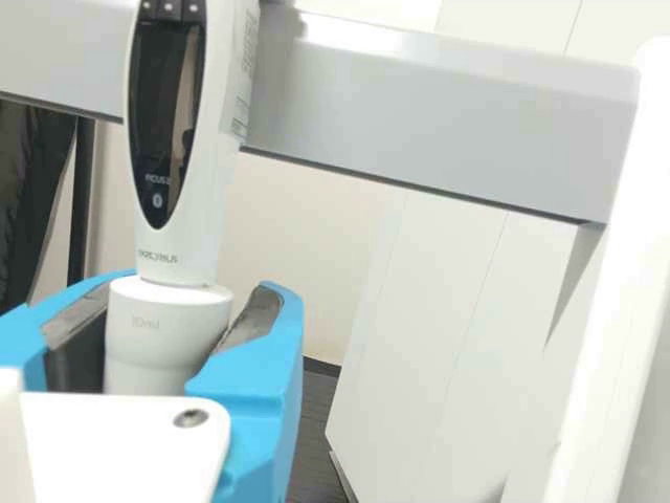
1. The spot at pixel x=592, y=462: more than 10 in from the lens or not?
No.
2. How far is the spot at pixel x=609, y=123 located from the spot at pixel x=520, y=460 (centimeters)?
approx 12 cm
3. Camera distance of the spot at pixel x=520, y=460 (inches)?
The camera is 6 in from the spot at pixel x=520, y=460.
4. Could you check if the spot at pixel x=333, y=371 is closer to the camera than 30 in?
No.
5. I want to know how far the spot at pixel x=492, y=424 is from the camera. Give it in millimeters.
About 273 mm from the camera.
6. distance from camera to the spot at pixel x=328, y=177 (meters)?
It's 0.95 m away.
